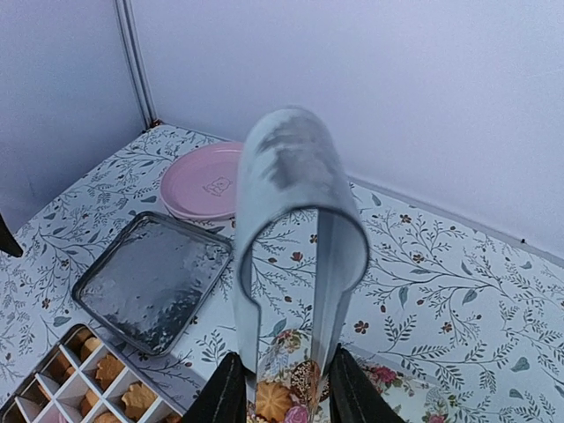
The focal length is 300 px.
Query: Is the point at [185, 249] out past 18cm from the camera?
A: No
B: Yes
Result: B
Query: What distance is the point at [249, 95] from the camera at?
A: 78.1cm
B: 35.7cm
C: 24.1cm
D: 52.8cm
Result: D
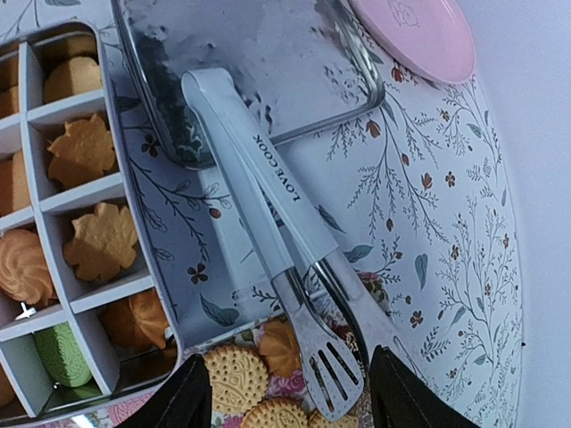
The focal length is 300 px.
Query: Is the point at [215, 310] out past 30cm from the camera?
A: Yes
B: No
Result: B
Query: What distance is the point at [238, 155] from the camera at?
A: 15.0cm
B: 7.5cm
C: 10.6cm
Result: A
